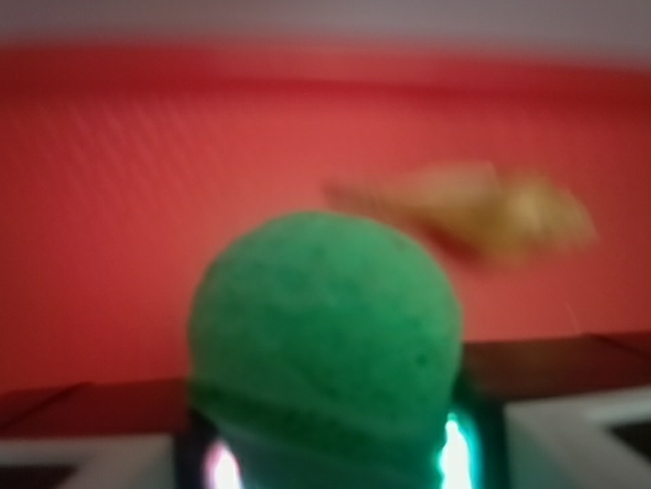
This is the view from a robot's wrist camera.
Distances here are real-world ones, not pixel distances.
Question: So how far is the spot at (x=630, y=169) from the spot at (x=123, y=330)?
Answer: Approx. 19.1 cm.

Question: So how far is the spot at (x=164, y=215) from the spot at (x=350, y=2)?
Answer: Approx. 9.9 cm.

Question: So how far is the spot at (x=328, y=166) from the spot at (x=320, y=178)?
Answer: Approx. 0.5 cm.

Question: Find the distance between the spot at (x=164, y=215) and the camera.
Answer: Approx. 14.6 cm.

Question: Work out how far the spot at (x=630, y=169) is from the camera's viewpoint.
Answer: Approx. 16.1 cm.

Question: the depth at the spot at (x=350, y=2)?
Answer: Approx. 15.5 cm.

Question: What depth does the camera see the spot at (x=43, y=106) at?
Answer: Approx. 14.8 cm.

